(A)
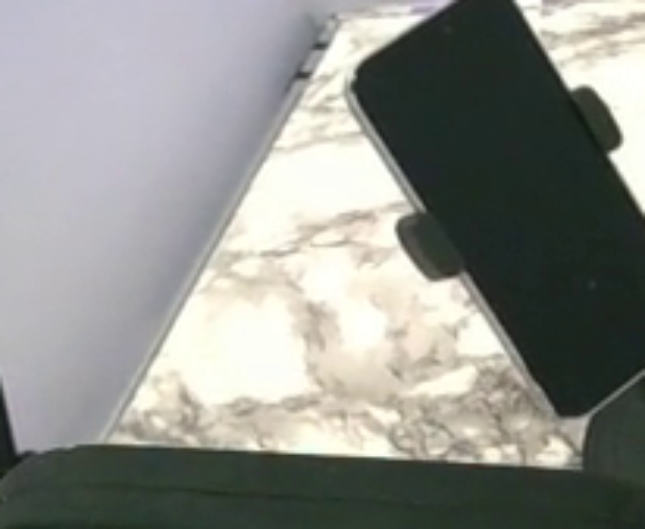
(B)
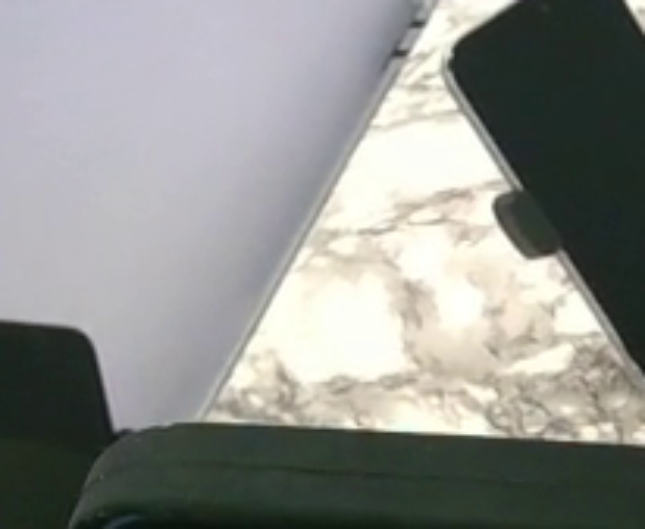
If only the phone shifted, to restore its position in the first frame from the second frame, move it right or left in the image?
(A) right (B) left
B
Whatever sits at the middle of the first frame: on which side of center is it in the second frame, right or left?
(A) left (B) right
B
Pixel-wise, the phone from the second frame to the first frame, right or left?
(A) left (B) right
A
